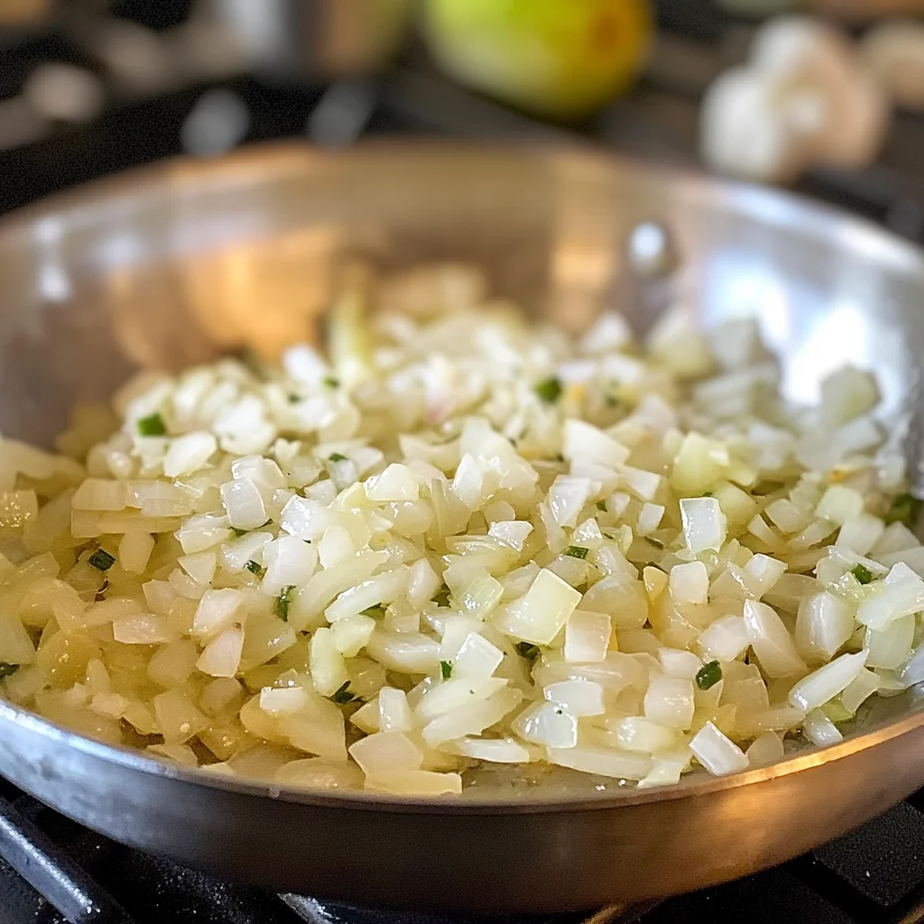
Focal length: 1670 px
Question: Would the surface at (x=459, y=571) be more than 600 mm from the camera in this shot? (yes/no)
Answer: No

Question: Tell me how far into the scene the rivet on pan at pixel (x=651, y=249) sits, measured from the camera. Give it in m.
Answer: 0.48 m

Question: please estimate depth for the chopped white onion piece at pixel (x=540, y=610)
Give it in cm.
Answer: 33 cm

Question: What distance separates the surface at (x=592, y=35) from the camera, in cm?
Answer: 55 cm

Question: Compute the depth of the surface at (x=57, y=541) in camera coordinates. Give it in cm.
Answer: 37 cm

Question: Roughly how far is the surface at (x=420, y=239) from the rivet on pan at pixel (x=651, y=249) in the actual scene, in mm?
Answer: 67 mm

